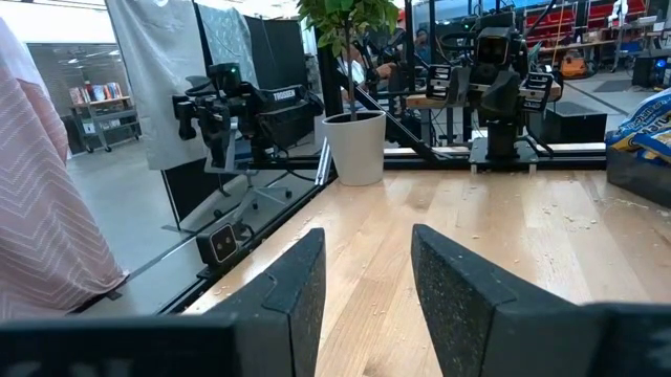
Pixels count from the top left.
**camera to the surface at (176, 309) distance pls**
approximately 39.1 centimeters

**Which is farther out, the surface at (526, 98) or the surface at (534, 168)?**
the surface at (534, 168)

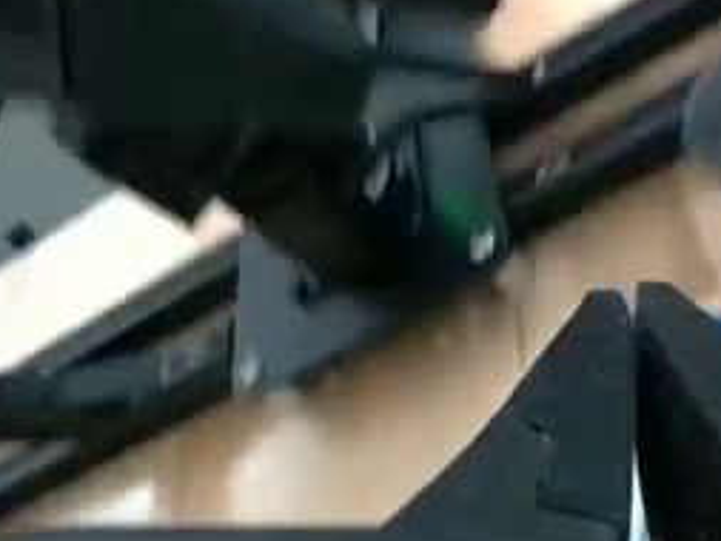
**camera to the surface at (514, 52) distance pls**
approximately 40.1 centimeters

**Which is farther out, the surface at (597, 496) or the surface at (235, 237)?**
the surface at (235, 237)

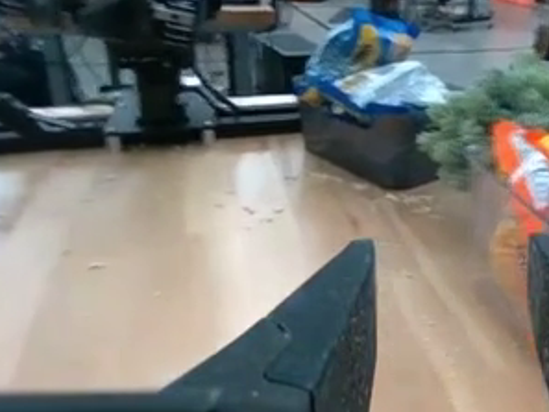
**camera to the surface at (128, 300) distance pls**
approximately 43.7 centimeters

**Which is farther out, the surface at (128, 285) or the surface at (111, 363)?**
the surface at (128, 285)

